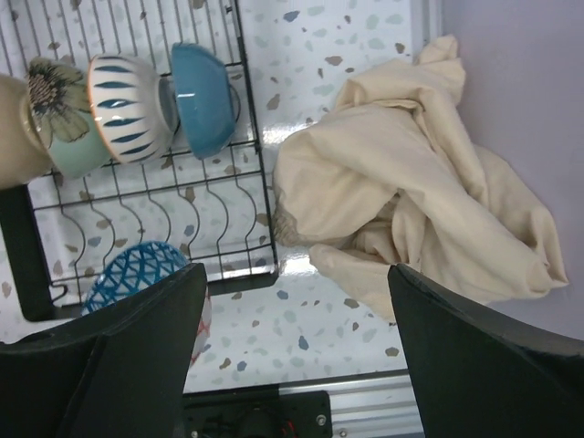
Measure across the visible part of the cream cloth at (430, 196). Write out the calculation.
Physical size ≈ 23.0 cm
Edge pixels: (311, 261), (500, 159)
Size in the image = √((500 - 311)² + (261 - 159)²) = 215 px
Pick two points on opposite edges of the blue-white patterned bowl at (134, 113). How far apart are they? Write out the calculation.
Physical size ≈ 9.7 cm
Edge pixels: (123, 55), (144, 159)
Size in the image = √((144 - 123)² + (159 - 55)²) = 106 px
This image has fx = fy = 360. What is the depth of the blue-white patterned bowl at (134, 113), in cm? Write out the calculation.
Depth = focal length × physical size / size in the image = 360 × 9.7 / 106 = 32.9 cm
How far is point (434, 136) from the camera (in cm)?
38.8
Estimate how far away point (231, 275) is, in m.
0.468
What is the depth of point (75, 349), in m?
0.064
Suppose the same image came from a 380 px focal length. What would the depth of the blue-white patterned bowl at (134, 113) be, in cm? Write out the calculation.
Depth = focal length × physical size / size in the image = 380 × 9.7 / 106 = 34.8 cm
